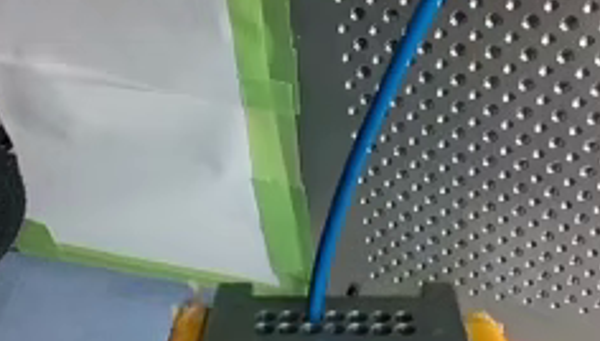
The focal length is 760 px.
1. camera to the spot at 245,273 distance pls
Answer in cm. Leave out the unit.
67.9
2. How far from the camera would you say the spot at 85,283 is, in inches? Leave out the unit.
31.9
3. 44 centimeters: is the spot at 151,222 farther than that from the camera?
Yes.
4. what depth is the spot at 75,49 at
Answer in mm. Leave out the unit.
593
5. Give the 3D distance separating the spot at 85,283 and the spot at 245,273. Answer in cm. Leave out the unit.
22.3
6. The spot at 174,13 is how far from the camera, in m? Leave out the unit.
0.522
